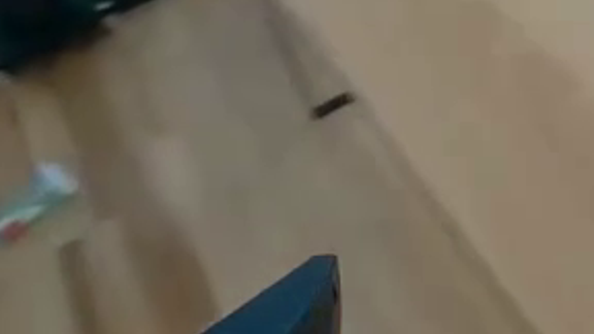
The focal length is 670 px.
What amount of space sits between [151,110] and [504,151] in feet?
1.172

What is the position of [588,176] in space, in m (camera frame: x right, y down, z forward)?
(0.107, 0.003, 0.231)

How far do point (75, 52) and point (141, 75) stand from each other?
0.081 m

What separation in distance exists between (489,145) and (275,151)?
0.248 meters

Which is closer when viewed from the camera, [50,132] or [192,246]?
[192,246]

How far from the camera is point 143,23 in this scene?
2.035ft

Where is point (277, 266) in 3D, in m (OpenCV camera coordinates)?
(-0.010, 0.063, 0.427)

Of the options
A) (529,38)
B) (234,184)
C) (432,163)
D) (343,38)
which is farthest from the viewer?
(234,184)

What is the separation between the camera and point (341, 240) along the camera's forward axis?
423mm

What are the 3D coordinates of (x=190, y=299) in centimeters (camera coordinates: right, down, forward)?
(-6.3, 8.3, 43.3)

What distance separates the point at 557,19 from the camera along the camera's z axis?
281mm

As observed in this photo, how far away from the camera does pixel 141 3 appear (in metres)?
0.638

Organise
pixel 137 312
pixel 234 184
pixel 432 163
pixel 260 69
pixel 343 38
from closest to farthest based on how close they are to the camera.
1. pixel 432 163
2. pixel 343 38
3. pixel 137 312
4. pixel 234 184
5. pixel 260 69

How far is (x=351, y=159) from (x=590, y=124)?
0.747 ft

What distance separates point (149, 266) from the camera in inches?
18.06

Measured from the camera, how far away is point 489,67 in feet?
0.909

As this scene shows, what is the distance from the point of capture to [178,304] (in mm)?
434

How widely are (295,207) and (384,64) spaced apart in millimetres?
173

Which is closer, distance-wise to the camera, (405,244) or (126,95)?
(405,244)

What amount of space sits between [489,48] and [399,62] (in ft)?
0.134

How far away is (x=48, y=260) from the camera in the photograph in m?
0.488

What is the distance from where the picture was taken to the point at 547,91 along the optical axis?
26.0 centimetres

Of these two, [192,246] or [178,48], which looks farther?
[178,48]
